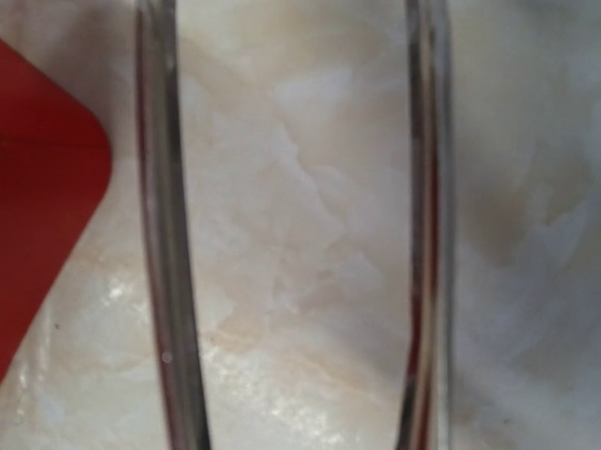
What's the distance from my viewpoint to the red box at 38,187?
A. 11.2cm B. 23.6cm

A

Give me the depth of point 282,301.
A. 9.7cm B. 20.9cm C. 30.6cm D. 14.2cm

D

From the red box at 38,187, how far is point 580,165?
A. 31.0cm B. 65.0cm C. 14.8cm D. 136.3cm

C

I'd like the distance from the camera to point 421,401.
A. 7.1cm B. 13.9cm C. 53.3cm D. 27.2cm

B

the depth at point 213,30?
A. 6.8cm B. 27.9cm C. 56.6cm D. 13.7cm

D

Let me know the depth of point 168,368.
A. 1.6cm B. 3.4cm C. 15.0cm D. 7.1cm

C

